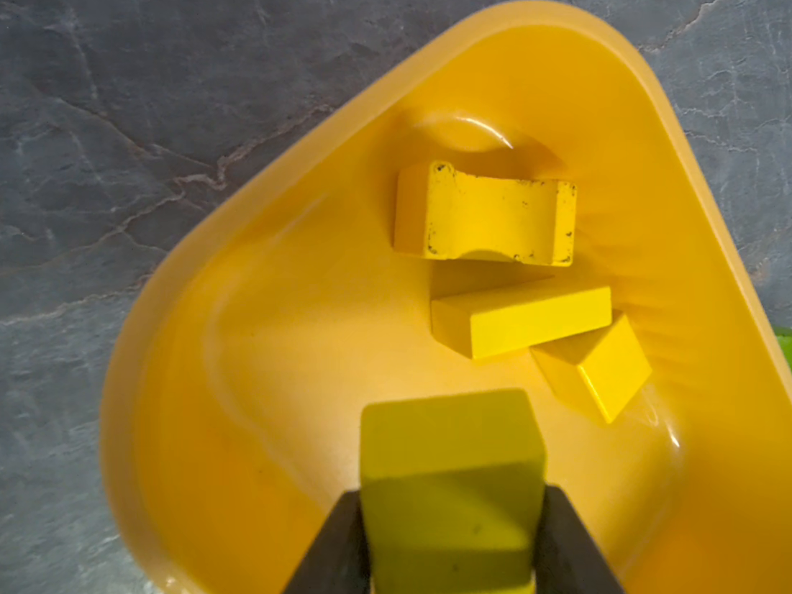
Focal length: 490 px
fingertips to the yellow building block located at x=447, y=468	27 mm
